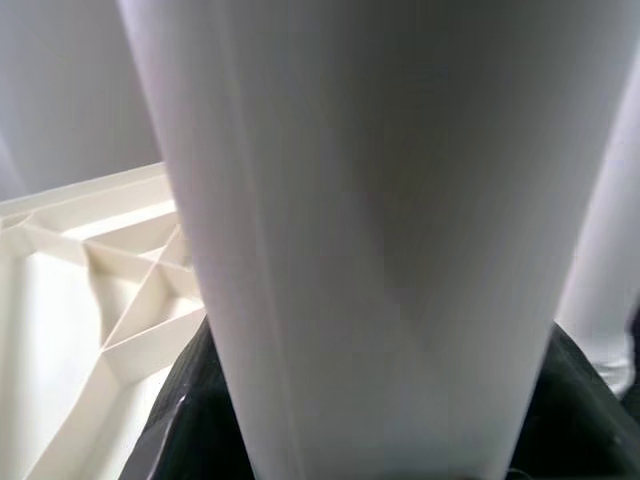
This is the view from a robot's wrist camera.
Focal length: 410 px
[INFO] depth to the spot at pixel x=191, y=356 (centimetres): 6.5
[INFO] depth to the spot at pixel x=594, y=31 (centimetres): 4.0
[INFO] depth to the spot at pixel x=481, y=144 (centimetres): 4.3
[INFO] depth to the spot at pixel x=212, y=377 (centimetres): 6.1
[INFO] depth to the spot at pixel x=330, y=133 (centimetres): 4.3
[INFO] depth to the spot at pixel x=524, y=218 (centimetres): 4.8
